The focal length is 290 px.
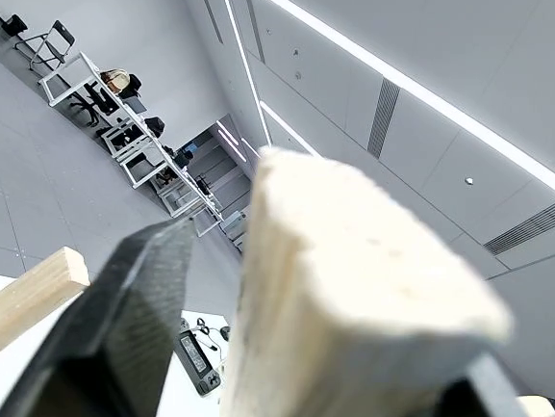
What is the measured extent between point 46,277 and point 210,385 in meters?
0.667

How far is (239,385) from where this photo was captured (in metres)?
0.080

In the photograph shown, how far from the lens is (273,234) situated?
0.066m

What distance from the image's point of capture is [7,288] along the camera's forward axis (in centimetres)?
15.9

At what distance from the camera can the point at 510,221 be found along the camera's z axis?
2098 mm

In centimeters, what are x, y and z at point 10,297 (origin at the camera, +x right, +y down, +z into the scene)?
(-14.4, 4.8, 15.5)

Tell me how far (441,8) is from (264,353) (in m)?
2.210

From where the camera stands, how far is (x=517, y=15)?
55.85 inches

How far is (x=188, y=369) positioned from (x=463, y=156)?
221.0 centimetres

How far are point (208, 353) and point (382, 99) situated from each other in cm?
235.0

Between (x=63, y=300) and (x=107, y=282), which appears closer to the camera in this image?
(x=107, y=282)

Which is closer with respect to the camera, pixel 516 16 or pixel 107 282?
pixel 107 282

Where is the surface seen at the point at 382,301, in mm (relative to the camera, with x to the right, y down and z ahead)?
(17, 15, 47)

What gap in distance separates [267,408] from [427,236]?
0.170 feet

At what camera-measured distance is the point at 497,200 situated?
81.84 inches

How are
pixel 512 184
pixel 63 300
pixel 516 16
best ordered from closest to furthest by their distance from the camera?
1. pixel 63 300
2. pixel 516 16
3. pixel 512 184

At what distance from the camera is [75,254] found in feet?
0.536

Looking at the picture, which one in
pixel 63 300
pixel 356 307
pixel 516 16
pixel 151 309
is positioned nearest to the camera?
pixel 356 307

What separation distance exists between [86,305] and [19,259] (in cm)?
186.9

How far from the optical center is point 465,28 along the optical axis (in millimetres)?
1645

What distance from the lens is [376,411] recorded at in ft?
0.173

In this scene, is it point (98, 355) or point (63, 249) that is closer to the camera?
point (98, 355)

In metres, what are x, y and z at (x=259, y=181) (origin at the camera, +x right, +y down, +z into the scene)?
(-0.005, -0.007, 0.080)
